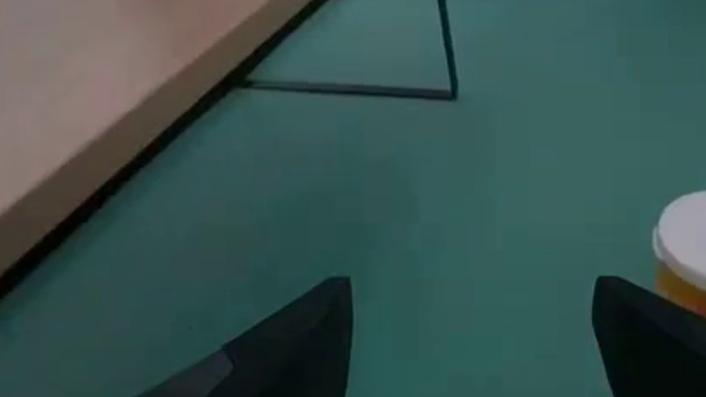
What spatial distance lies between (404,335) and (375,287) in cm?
3.5

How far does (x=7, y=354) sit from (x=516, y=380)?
26.5 cm

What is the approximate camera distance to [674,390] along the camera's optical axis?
0.072 m

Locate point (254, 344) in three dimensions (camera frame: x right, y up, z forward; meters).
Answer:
(-0.013, -0.020, 0.078)

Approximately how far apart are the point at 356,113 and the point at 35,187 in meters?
0.288

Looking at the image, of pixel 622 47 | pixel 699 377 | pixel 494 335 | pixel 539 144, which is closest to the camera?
pixel 699 377

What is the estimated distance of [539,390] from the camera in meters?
0.223

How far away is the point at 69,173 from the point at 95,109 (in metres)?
0.027

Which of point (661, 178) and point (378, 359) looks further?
point (661, 178)

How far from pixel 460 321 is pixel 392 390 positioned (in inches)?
1.79

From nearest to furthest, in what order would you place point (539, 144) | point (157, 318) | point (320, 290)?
point (320, 290) → point (157, 318) → point (539, 144)

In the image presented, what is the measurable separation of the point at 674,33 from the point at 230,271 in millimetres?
363

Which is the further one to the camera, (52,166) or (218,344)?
(218,344)

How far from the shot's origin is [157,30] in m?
0.211

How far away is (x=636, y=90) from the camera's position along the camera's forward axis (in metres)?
0.359

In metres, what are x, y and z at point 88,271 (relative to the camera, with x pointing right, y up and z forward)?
(-0.155, -0.044, 0.353)

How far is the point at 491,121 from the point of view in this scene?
14.61 inches

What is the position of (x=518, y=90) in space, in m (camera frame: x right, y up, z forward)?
(0.120, 0.078, 0.392)

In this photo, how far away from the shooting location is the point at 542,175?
12.60 inches

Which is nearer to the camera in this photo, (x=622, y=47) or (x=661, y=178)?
(x=661, y=178)

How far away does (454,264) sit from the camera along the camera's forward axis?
0.285 meters

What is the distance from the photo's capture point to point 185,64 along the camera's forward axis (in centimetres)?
18.4

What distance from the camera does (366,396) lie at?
0.242 m
